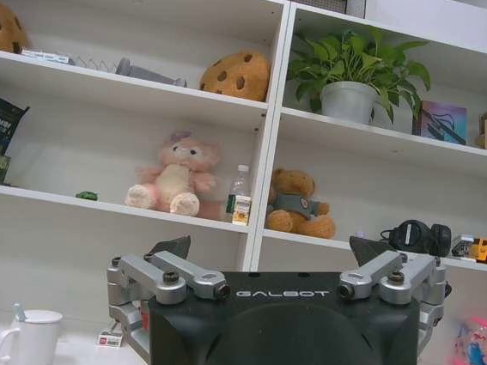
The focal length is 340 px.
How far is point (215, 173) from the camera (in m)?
1.12
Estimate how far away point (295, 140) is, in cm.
117.1
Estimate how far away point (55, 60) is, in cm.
95.8
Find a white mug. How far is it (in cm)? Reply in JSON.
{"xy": [22, 335], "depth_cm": 62.4}
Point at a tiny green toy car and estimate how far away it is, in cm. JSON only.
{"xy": [88, 195], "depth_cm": 88.1}
